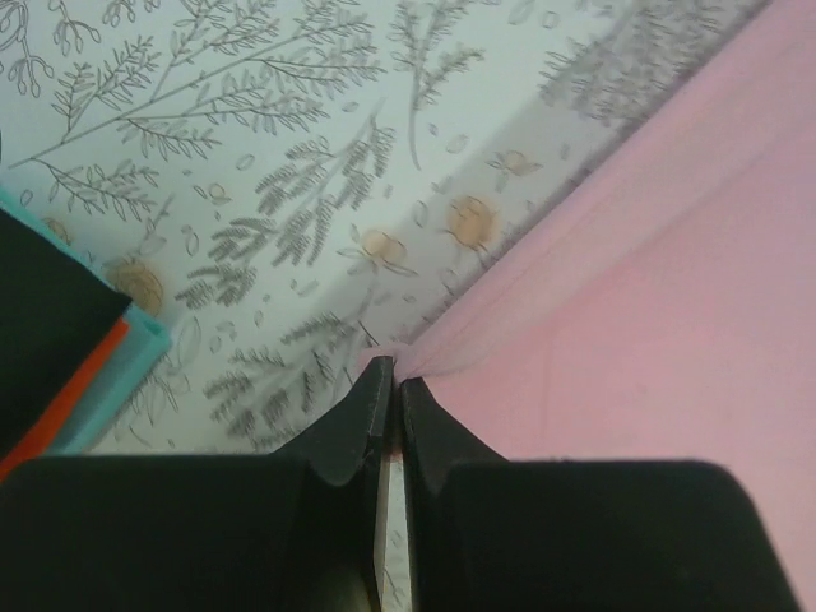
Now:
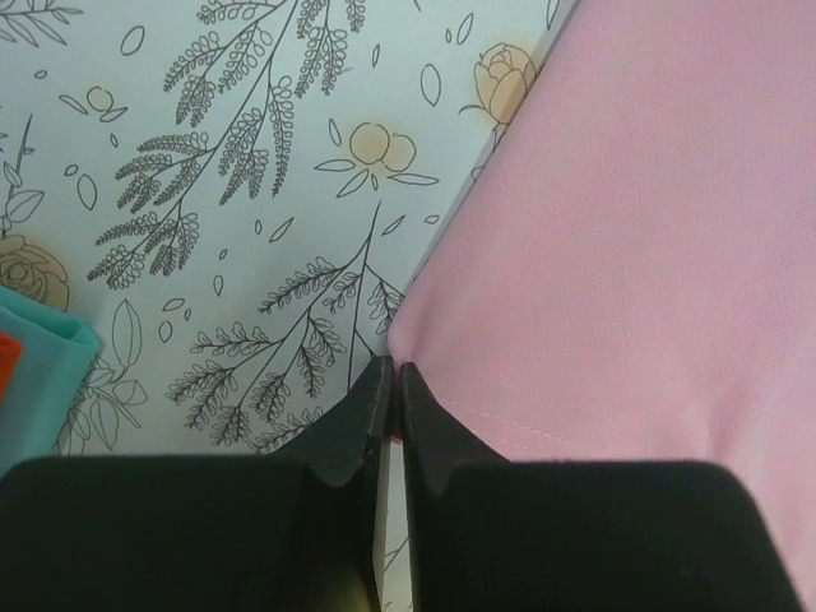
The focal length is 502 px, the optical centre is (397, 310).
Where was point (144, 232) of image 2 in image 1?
[220, 275]
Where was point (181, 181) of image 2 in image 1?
[251, 247]
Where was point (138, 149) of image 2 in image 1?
[230, 223]
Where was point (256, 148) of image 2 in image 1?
[303, 234]
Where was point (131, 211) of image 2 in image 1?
[216, 260]
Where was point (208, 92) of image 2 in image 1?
[281, 197]
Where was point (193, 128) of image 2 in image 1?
[267, 216]
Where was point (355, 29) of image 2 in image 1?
[378, 175]
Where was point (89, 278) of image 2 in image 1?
[176, 298]
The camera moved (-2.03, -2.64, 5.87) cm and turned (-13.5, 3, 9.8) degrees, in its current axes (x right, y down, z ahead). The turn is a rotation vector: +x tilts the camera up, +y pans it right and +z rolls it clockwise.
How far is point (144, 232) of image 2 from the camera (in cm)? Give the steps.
Same point in image 1: (220, 275)
Lens distortion: small
Corrected for the turn = (220, 275) rotated by (13.5, -3, -9.8) degrees = (168, 186)
Shift in y = 186 − 232 = -46 px
Pixels from centre = 186 − 310 = -124 px
Depth = (focal length × move down − pixels from centre × move ahead) ÷ shift = (502 × (-2.64) − (-124) × 5.87) ÷ (-46) = (-1325.28 − (-727.88)) ÷ (-46) = -597.4 ÷ (-46) = 13.0 cm
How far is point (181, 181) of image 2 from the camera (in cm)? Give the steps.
Same point in image 1: (251, 247)
Lens distortion: small
Corrected for the turn = (251, 247) rotated by (13.5, -3, -9.8) degrees = (193, 150)
Shift in y = 150 − 181 = -31 px
Pixels from centre = 150 − 310 = -160 px
Depth = (focal length × move down − pixels from centre × move ahead) ÷ shift = (502 × (-2.64) − (-160) × 5.87) ÷ (-31) = (-1325.28 − (-939.2)) ÷ (-31) = -386.08 ÷ (-31) = 12.5 cm
